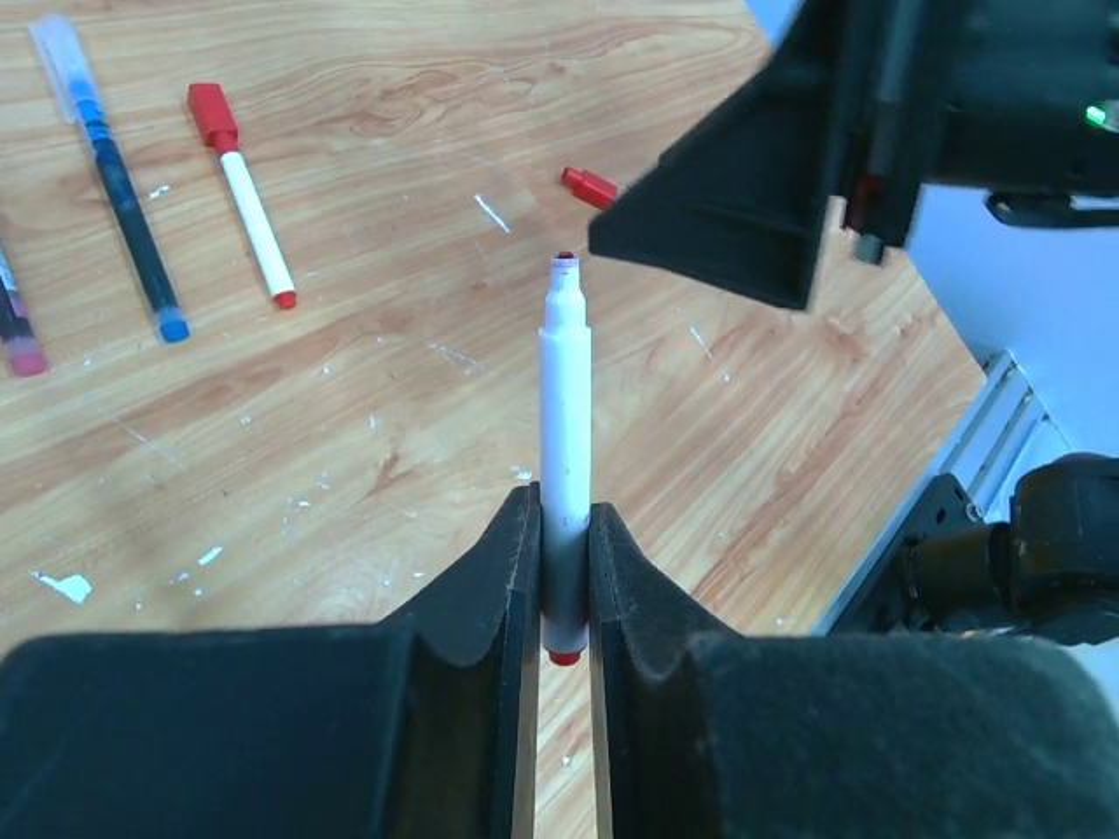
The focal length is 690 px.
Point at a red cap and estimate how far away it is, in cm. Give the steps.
Position in the image: (207, 104)
Opposite edges: (199, 83), (227, 151)
Span in pixels = √((227 - 199)² + (151 - 83)²) = 74 px
Actual span ≈ 3.2 cm
Depth = focal length · actual span / span in pixels = 690 · 3.2 / 74 = 29.8 cm
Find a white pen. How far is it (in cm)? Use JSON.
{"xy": [565, 332], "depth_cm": 11.4}
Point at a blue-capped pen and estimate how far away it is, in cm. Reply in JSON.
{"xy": [56, 39], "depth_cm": 27.3}
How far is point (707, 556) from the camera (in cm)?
37.0
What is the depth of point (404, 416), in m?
0.304
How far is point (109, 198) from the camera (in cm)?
26.4
